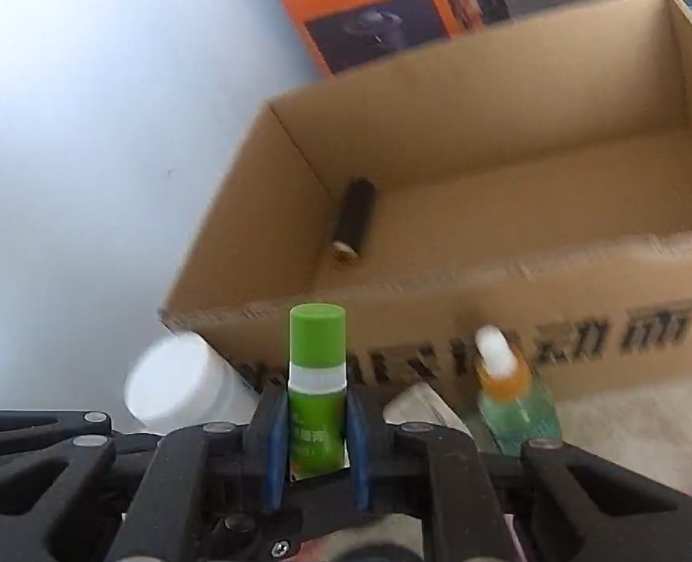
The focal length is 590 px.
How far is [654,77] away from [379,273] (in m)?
0.24

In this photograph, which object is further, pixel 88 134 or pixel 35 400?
pixel 88 134

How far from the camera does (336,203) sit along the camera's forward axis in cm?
49.2

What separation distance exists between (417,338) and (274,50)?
1.42m

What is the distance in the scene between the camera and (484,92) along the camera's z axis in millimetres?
392

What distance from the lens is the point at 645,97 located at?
14.31 inches

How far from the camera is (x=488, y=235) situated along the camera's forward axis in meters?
0.39

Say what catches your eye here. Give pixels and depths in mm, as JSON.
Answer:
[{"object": "orange collar", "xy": [510, 391], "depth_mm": 229}]

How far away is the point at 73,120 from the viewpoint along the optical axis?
3.165 feet

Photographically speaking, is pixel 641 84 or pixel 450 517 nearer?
pixel 450 517

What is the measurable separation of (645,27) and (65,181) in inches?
36.80

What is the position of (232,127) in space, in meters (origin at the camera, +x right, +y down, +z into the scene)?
(-0.268, -0.364, 1.349)

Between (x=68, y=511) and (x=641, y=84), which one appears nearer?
(x=68, y=511)

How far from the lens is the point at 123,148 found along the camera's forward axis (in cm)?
107.2

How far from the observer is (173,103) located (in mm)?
1188

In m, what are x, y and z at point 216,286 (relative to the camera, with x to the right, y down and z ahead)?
(-0.076, 0.003, 0.340)

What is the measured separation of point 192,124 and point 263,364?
41.37 inches

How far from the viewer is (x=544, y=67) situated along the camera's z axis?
36.9cm
